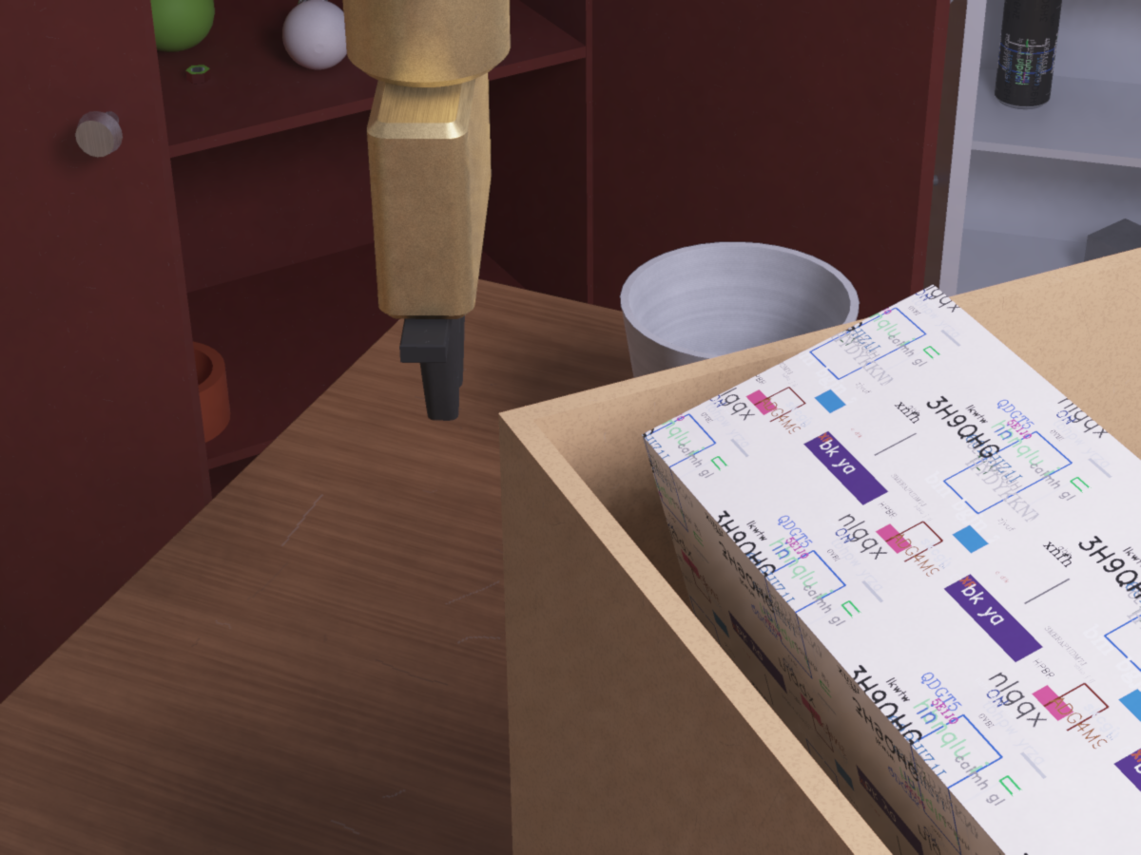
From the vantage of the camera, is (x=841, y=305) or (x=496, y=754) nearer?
(x=496, y=754)

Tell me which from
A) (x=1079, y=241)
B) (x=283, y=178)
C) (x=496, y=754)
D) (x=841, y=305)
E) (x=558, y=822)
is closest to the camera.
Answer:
(x=558, y=822)

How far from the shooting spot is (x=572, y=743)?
476mm

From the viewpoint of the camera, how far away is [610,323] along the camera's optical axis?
0.930 m

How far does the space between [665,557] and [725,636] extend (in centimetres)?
5.0

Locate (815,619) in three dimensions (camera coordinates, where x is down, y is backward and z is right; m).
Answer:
(0.035, -0.391, 0.045)

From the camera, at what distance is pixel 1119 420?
548 millimetres

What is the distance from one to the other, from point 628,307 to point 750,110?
2.823ft

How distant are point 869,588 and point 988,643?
0.026 metres

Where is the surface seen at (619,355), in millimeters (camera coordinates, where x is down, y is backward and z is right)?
(-30, -908, 21)

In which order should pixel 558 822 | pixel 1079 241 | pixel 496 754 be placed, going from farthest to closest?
pixel 1079 241 > pixel 496 754 > pixel 558 822

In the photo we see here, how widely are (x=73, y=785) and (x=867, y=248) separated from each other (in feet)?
3.220

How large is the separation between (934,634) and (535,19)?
144.1cm

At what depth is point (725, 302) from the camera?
823 millimetres

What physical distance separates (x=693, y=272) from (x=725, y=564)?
15.70 inches

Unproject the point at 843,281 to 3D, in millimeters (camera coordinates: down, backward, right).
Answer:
(-54, -790, 100)

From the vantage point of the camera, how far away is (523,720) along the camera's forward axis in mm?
506

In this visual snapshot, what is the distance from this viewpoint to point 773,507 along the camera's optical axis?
16.35 inches

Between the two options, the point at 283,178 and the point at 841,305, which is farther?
the point at 283,178

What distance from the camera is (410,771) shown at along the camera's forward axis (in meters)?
0.695

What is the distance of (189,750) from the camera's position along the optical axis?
704mm

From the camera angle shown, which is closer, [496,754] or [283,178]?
[496,754]

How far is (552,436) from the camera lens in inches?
18.52
